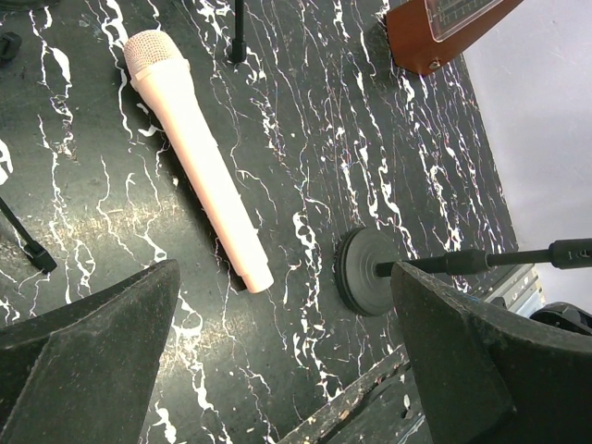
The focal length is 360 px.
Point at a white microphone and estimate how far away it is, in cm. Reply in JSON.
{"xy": [159, 69], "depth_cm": 27.8}
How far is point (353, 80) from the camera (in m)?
0.503
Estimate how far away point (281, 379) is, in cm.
35.1
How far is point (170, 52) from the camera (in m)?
0.284
